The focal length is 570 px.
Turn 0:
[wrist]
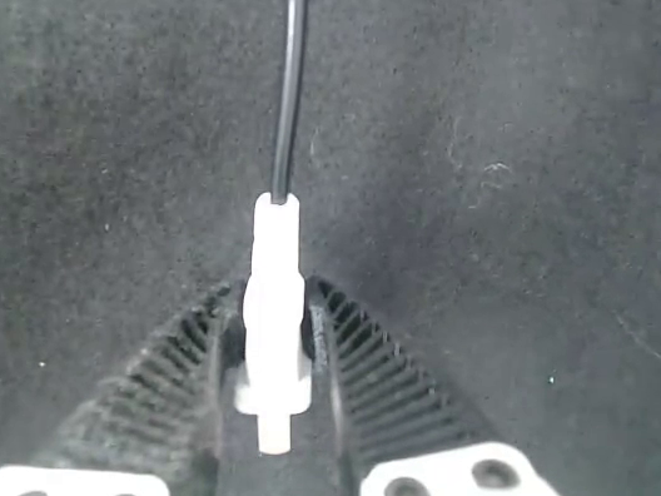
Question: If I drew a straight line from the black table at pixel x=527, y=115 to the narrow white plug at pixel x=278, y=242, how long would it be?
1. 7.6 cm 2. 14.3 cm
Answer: 1

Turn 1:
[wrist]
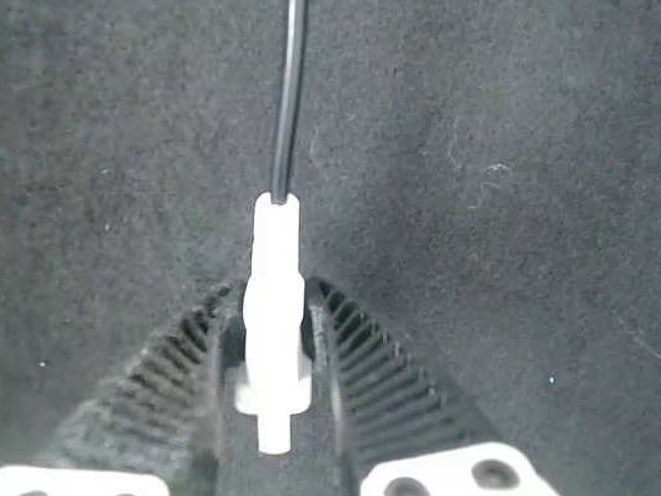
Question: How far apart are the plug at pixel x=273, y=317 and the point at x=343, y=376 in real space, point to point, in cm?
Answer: 2.2 cm

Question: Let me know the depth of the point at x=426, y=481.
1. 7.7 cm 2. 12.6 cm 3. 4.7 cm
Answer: 1

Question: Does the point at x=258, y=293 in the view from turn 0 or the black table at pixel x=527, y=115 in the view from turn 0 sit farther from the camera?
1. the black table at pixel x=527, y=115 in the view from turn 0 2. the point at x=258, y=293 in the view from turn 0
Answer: 1

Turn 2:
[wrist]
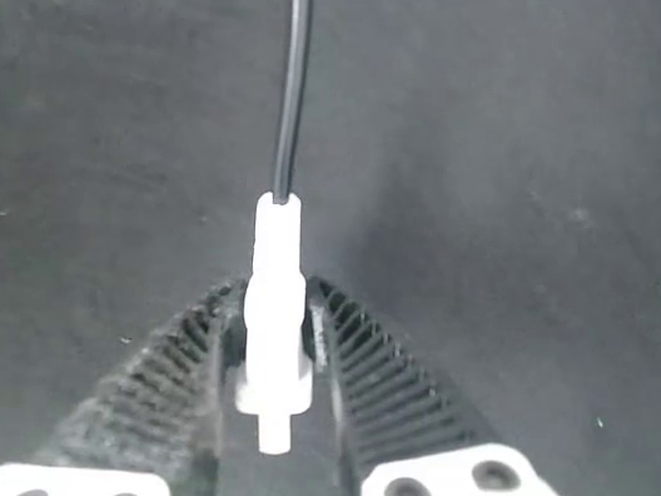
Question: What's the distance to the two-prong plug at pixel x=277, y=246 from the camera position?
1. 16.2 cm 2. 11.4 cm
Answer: 2

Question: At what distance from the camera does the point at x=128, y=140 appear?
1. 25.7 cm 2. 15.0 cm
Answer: 2

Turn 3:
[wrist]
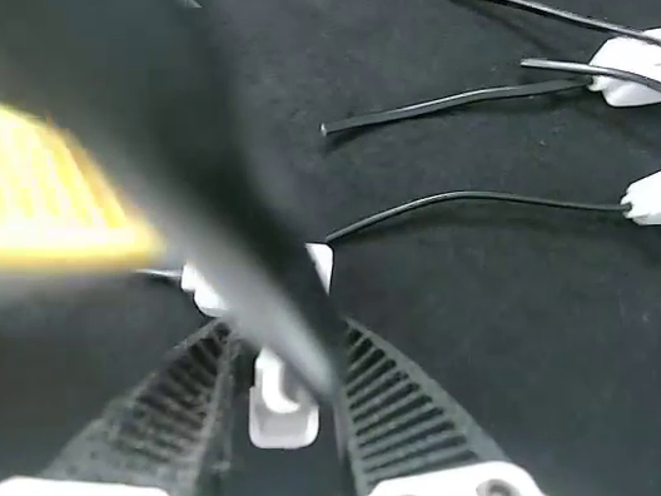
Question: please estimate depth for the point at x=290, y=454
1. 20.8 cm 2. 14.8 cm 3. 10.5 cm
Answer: 1

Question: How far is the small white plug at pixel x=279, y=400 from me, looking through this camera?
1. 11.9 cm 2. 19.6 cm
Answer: 1

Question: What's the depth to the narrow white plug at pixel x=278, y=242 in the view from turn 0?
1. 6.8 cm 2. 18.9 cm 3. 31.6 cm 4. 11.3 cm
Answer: 4

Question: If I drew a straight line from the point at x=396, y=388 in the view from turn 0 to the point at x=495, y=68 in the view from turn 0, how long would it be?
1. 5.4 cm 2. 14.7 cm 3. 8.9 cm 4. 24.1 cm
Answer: 3

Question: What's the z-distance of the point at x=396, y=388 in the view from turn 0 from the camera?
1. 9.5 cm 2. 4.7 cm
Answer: 1

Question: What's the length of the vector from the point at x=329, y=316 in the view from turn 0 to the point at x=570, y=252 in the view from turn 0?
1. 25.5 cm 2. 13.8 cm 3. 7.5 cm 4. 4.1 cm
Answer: 3

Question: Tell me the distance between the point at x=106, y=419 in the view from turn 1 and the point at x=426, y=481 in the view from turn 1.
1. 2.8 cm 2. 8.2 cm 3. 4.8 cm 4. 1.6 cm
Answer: 3

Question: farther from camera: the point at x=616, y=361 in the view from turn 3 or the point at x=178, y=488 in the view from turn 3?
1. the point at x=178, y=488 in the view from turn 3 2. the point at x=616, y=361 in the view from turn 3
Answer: 2

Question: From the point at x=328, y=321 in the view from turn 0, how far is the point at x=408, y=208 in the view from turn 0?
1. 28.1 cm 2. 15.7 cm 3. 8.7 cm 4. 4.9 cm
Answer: 4

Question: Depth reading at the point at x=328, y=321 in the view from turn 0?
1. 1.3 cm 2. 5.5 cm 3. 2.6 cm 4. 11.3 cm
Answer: 4

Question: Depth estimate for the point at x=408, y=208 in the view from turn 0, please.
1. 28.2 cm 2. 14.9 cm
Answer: 2

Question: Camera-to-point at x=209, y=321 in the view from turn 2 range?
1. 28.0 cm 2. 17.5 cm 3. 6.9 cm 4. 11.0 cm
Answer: 4

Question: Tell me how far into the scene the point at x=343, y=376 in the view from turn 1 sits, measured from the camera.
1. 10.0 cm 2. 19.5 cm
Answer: 1

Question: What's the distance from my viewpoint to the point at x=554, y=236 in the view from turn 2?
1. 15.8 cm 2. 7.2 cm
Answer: 1

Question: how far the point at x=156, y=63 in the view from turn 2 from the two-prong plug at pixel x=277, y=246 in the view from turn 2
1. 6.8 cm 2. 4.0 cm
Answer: 1

